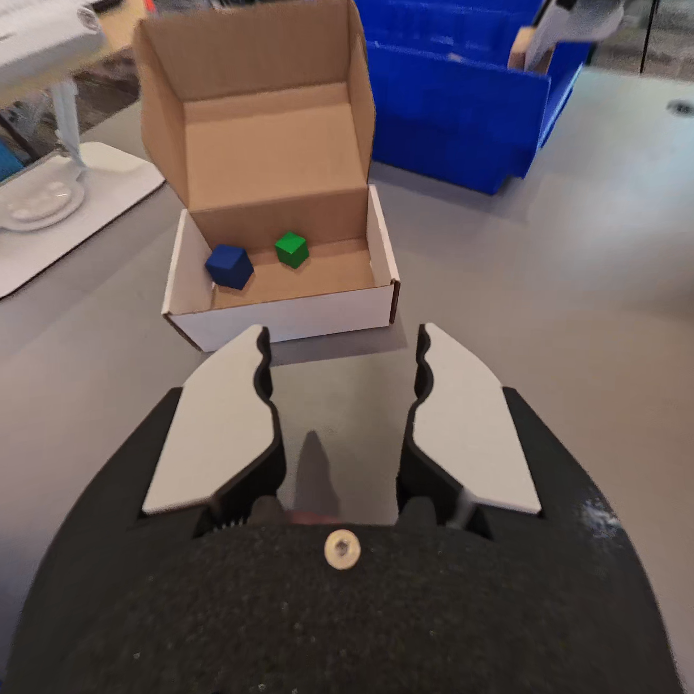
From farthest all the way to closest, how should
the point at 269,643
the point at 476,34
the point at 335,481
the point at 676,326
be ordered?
the point at 476,34 → the point at 676,326 → the point at 335,481 → the point at 269,643

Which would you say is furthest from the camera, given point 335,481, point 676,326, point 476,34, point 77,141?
point 476,34

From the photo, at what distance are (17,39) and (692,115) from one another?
671 millimetres

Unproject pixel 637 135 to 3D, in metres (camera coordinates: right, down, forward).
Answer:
(0.342, -0.249, 0.343)

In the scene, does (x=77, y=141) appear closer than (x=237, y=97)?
No

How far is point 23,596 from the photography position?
0.164 m

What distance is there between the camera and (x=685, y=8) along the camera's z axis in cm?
217.3

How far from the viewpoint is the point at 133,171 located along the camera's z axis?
1.135ft

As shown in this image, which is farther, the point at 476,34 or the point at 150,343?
the point at 476,34

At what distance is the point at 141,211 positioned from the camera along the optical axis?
317mm

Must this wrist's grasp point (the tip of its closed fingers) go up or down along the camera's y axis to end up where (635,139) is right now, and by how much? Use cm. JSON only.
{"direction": "up", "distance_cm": 23.2}

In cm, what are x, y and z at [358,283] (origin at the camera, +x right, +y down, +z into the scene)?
(1.0, -5.6, 25.7)

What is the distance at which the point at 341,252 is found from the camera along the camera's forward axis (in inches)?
10.83

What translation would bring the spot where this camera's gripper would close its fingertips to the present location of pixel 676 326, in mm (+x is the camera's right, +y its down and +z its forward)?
(254, -6, 81)

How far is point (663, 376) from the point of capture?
20.6 centimetres

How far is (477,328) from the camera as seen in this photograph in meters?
0.231

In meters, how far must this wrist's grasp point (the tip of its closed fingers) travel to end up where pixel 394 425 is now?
0.091

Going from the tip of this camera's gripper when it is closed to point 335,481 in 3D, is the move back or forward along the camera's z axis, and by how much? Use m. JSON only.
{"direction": "forward", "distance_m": 0.041}

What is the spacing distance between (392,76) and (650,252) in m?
0.278

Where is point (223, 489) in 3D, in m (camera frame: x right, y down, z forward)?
(-0.026, 0.030, 0.062)

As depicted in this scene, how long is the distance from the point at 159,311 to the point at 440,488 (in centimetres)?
26.9

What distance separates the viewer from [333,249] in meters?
0.277

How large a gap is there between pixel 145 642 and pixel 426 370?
0.084 m

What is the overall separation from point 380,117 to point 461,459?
1.134 feet

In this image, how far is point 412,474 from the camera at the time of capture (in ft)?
0.237

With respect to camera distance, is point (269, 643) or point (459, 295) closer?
point (269, 643)

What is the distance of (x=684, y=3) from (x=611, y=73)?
3.602 meters
